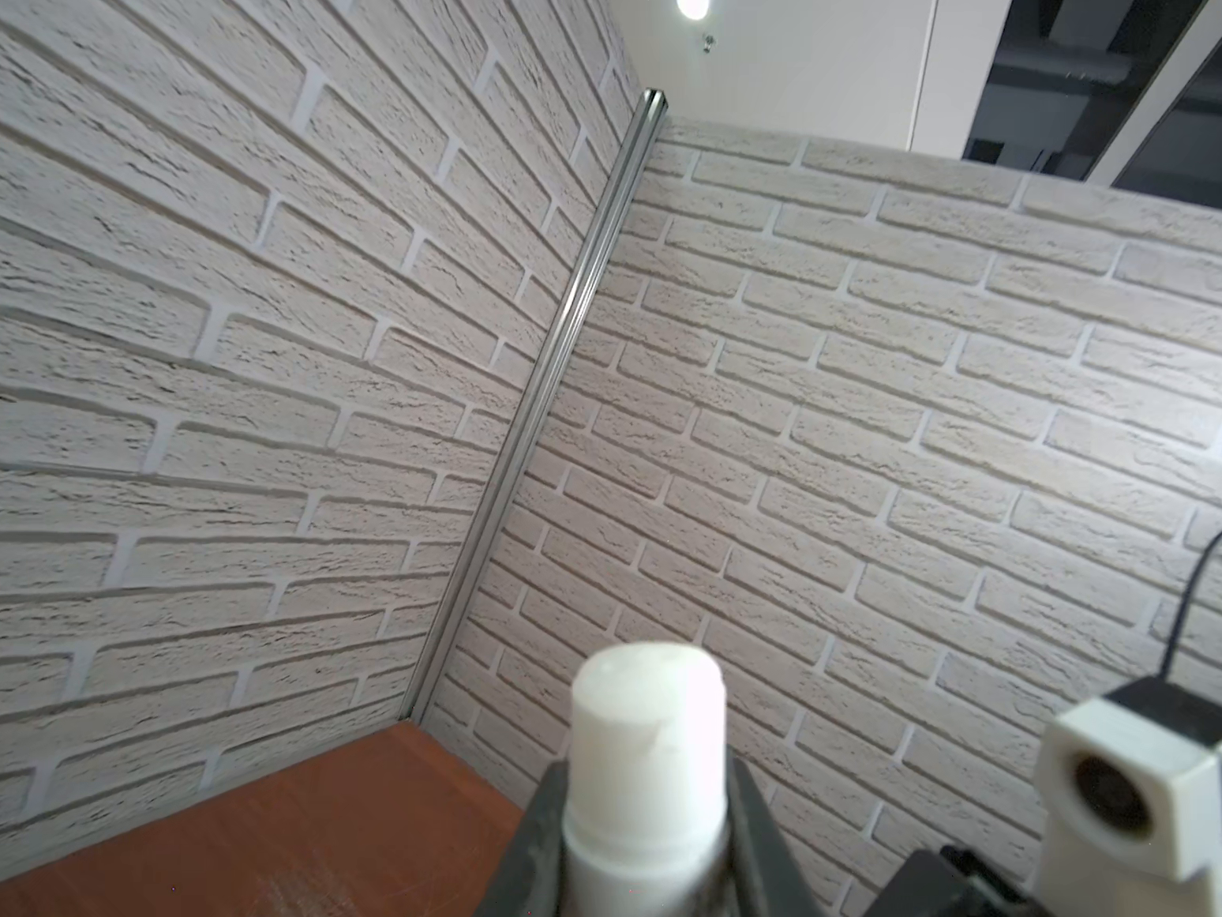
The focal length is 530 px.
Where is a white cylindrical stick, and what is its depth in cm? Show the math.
Position in the image: (642, 823)
Endpoints: (569, 787), (726, 789)
Size in pixels = sqrt((726 - 569)**2 + (789 - 787)**2) = 157 px
True size ~ 2.2 cm
Distance from the camera = focal length * true size / size in pixels = 530 * 2.2 / 157 = 7.4 cm
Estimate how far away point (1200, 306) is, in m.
0.558
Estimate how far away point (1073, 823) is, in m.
0.154
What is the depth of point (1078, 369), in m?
0.587
